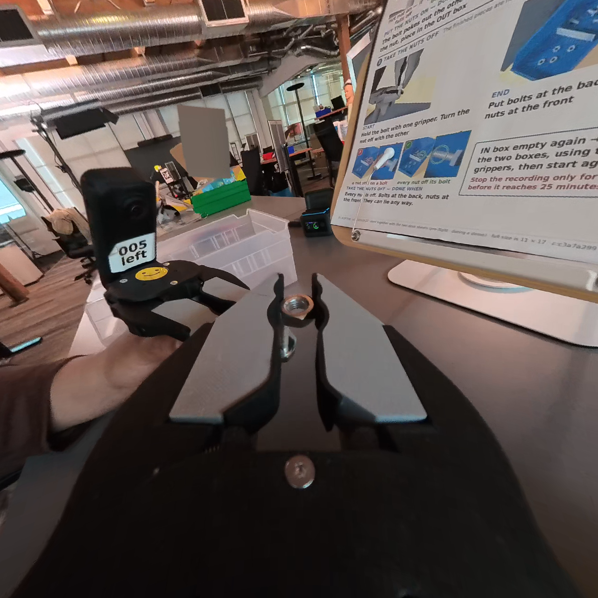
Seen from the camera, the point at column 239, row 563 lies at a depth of 4 cm.
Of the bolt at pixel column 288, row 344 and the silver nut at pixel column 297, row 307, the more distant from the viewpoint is the bolt.
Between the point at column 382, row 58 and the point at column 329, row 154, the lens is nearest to the point at column 382, row 58.
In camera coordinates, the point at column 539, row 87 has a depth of 17 cm.
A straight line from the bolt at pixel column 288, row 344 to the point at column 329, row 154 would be 293 cm long.
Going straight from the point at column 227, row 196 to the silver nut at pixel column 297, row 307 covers 126 cm.
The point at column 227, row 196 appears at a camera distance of 122 cm.
